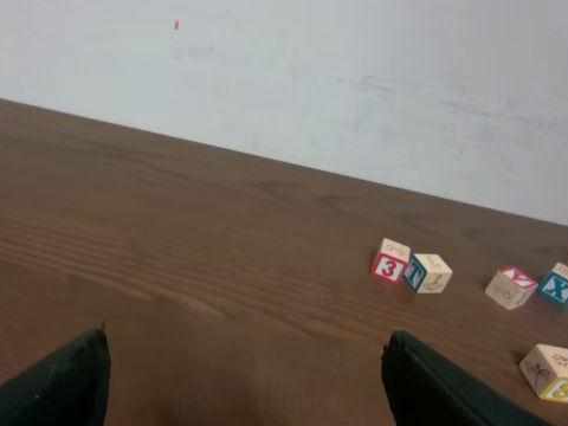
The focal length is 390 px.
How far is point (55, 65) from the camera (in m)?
0.59
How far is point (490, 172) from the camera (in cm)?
57.7
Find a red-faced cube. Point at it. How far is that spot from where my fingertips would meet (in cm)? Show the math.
Where the fingertips would meet: pixel (244, 350), depth ≈ 9.5 cm
Red-faced cube: pixel (393, 256), depth ≈ 39.2 cm
Ahead = object depth - fingertip depth = 39.2 - 9.5 = 29.7 cm
Right of the fingertips ≈ 14.9 cm
Down from the fingertips ≈ 0.9 cm
Total distance = sqrt(ahead^2 + right^2 + down^2) = sqrt(29.7^2 + 14.9^2 + 0.9^2) = 33.2 cm
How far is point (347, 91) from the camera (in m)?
0.55
